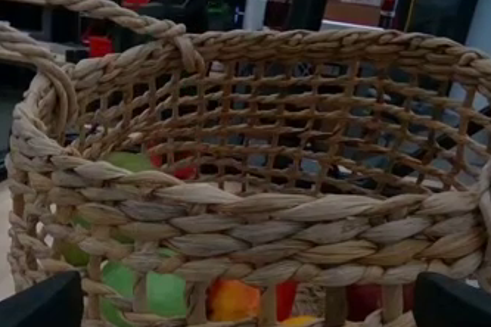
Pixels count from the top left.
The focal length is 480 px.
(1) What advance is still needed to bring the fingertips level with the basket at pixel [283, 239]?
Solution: about 0.036 metres
